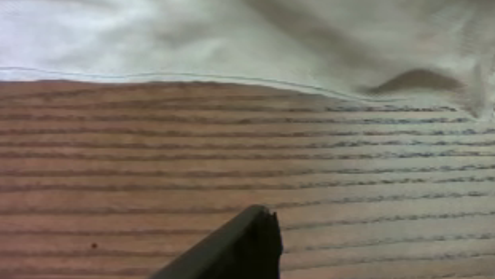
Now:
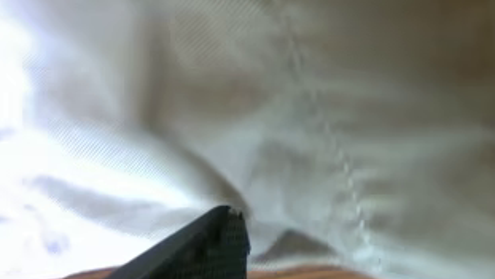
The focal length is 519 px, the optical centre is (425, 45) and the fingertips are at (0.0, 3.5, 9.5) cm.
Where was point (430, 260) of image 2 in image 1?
out of view
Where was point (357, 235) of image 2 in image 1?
out of view
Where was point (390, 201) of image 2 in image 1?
out of view
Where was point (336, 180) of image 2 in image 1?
out of view
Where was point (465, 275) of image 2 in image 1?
out of view
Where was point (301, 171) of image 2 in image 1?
[494, 1]
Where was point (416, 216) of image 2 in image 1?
out of view
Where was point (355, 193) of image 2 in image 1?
out of view
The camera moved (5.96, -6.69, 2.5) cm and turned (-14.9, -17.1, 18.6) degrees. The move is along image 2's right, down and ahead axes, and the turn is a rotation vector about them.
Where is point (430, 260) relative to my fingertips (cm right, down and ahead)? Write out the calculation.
Match in image 1: out of view, so can't triangulate
Depth ≈ 7.7 cm
Right of the camera = (x - centre x) · depth / focal length = (430 - 425) · 7.7 / 519 = 0.1 cm
Down from the camera = (y - centre y) · depth / focal length = (260 - 45) · 7.7 / 519 = 3.2 cm
From the fingertips = (right, down, depth) - fingertips = (0.1, 3.2, 7.7) - (0.0, 3.5, 9.5) = (0.1, -0.3, -1.8) cm
Would closing now pinch that exact spot? maybe
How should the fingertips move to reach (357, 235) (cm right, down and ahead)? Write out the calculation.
Match in image 1: out of view, so can't triangulate
Depth ≈ 8.0 cm
Right of the camera = (x - centre x) · depth / focal length = (357 - 425) · 8.0 / 519 = -1.0 cm
Down from the camera = (y - centre y) · depth / focal length = (235 - 45) · 8.0 / 519 = 2.9 cm
From the fingertips = (right, down, depth) - fingertips = (-1.0, 2.9, 8.0) - (0.0, 3.5, 9.5) = (-1.0, -0.6, -1.5) cm
Would closing now pinch that exact spot? maybe
